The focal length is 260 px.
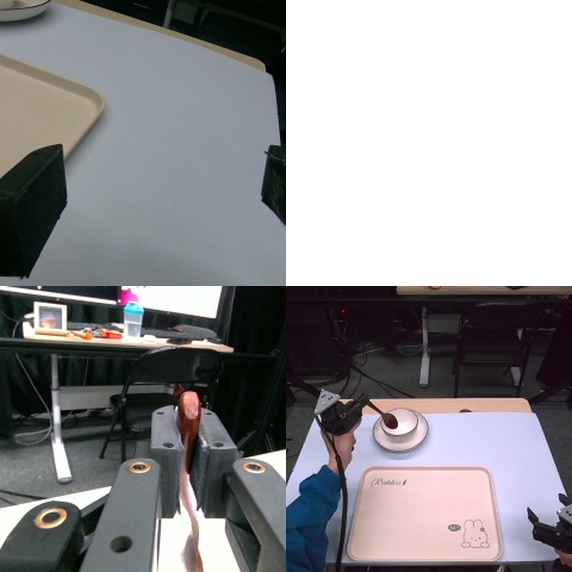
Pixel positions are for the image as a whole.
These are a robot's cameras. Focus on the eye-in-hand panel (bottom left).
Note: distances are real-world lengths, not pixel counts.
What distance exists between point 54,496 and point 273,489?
1.297 meters

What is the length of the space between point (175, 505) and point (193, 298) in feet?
5.339

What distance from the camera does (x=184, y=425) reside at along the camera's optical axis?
0.314ft

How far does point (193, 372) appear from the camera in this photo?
3.678 feet

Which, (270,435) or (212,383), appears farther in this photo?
(270,435)

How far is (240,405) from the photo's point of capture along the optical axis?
55.76 inches

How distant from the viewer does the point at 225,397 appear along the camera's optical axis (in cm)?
144.9

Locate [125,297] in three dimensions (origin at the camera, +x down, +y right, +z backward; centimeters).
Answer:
(-71.2, -9.0, -139.8)

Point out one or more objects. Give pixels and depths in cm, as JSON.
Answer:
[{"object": "spoon", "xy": [188, 421], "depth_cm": 9.3}]

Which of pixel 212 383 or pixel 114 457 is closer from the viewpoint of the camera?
pixel 212 383

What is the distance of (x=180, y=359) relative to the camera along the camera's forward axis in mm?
1016

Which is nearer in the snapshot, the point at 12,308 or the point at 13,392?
the point at 12,308

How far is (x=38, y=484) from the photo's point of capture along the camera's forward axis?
1.307 m

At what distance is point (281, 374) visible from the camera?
1269mm

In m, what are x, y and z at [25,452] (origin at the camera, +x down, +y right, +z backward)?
(0.134, -0.669, -1.535)

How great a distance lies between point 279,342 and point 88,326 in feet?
3.149

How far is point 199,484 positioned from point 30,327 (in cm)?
127.1

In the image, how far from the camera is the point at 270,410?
1.362 meters
